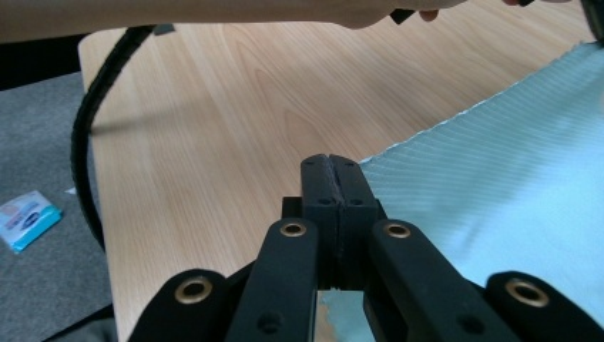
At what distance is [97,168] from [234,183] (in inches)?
3.72

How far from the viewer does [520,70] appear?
27.1 centimetres

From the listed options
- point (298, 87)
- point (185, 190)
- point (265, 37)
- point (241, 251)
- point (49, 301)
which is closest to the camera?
point (241, 251)

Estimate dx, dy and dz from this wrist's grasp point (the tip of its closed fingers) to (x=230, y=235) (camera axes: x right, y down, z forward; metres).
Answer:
(-0.050, 0.031, 0.065)

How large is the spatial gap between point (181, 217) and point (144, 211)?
24mm

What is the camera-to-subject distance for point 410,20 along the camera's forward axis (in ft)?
1.054

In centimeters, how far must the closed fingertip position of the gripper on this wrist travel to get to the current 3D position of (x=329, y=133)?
11.8

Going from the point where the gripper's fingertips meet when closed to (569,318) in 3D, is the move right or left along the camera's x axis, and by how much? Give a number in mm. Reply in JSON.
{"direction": "right", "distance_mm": 35}

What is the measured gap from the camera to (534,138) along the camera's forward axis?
0.213m

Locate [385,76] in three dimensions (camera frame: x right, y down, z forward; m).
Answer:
(0.072, -0.081, 0.265)

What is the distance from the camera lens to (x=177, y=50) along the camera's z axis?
28.7 centimetres

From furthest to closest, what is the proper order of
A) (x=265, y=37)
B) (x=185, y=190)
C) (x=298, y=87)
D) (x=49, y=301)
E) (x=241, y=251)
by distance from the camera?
(x=49, y=301) → (x=265, y=37) → (x=298, y=87) → (x=185, y=190) → (x=241, y=251)

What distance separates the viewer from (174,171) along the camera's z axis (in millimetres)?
205

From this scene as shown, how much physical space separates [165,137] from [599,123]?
0.312 meters

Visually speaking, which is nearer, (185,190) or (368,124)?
(185,190)

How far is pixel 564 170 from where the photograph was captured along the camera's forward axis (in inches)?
7.97

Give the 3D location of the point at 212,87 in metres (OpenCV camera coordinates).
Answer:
(-0.073, -0.069, 0.256)

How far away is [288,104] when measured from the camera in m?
0.243

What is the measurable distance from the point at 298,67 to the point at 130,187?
0.165m

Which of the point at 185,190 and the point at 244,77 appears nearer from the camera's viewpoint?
the point at 185,190

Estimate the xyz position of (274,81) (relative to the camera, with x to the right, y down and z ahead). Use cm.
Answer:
(-2.3, -7.4, 26.0)

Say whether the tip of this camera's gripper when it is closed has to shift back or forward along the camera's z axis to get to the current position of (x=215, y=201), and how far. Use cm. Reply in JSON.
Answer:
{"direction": "forward", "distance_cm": 7.9}

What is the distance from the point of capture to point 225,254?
0.171m

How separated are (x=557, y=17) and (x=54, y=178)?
52.02 inches

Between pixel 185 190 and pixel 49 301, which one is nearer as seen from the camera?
pixel 185 190

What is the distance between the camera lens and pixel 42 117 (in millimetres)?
1204
